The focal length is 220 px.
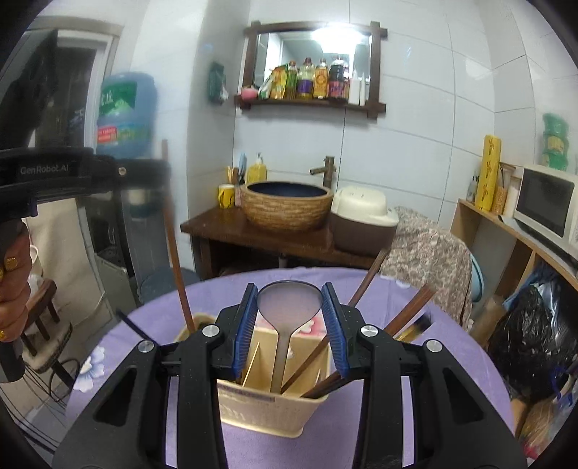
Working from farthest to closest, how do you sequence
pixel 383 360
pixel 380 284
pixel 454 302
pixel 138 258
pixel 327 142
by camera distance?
1. pixel 327 142
2. pixel 138 258
3. pixel 454 302
4. pixel 380 284
5. pixel 383 360

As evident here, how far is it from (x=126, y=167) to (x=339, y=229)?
652 millimetres

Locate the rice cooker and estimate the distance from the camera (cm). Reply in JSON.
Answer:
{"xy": [363, 217], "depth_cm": 63.7}

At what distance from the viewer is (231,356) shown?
6.4 centimetres

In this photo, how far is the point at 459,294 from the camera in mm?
650

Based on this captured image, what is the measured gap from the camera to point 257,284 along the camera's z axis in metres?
0.51

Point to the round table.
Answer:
(408, 428)

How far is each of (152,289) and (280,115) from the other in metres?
1.05

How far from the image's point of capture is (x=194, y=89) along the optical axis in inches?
28.60

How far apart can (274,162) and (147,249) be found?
30.59 inches

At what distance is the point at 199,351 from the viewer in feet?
0.20

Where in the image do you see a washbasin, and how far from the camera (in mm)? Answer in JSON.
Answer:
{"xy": [287, 204], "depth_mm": 752}

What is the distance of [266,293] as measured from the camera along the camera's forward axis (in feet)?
0.38

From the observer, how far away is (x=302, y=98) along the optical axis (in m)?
0.92

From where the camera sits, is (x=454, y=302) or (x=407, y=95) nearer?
(x=454, y=302)

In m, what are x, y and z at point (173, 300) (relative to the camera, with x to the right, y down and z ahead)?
(-0.255, 0.148, 0.425)

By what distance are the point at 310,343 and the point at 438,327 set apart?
1.202ft

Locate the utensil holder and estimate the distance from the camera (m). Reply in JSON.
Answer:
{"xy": [267, 411], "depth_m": 0.157}

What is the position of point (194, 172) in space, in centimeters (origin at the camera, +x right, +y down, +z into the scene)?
(-41.9, -26.4, 88.7)

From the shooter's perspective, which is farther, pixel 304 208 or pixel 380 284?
pixel 304 208

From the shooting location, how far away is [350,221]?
0.66 m
